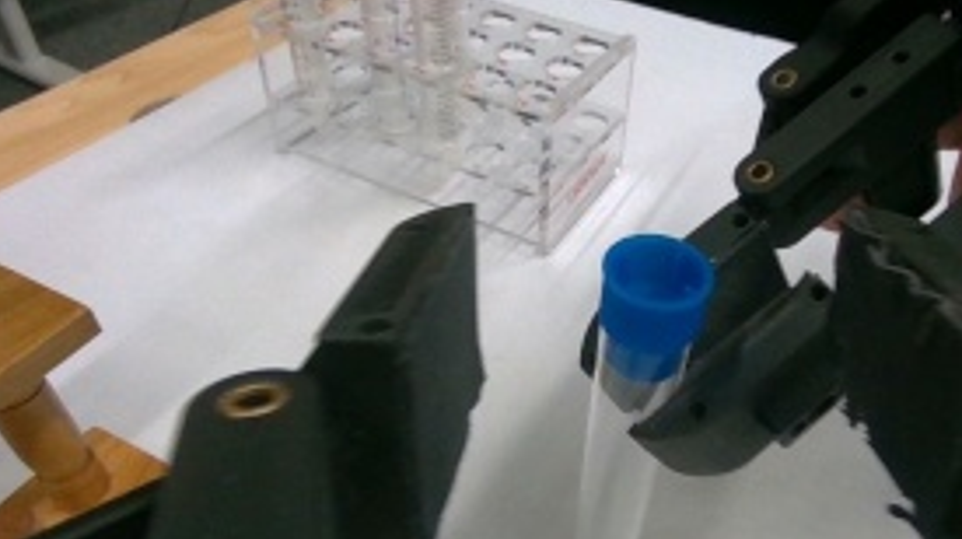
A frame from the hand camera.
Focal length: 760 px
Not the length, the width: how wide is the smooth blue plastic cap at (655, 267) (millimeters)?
Best guess: 15mm.
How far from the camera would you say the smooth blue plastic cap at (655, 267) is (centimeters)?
The camera is 12.0cm from the smooth blue plastic cap at (655, 267).
